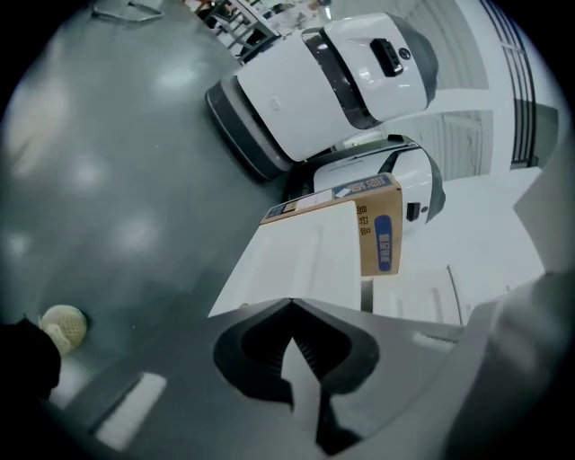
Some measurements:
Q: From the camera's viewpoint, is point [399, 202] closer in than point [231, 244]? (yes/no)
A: Yes
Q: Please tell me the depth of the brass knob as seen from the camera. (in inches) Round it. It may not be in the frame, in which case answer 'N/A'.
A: N/A
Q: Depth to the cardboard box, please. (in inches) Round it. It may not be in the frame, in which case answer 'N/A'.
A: Maybe 19 in.
